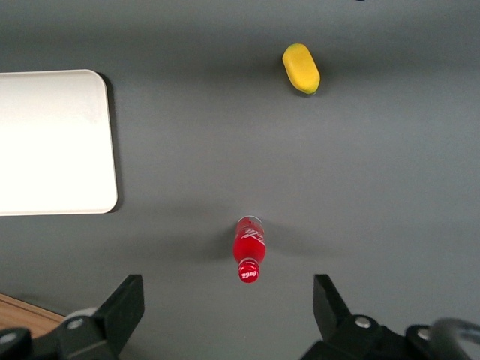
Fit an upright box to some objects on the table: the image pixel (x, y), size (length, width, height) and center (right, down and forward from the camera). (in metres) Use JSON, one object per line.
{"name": "red bottle", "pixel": [249, 247], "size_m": [0.045, 0.044, 0.185], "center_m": [0.015, 0.096, 0.472]}

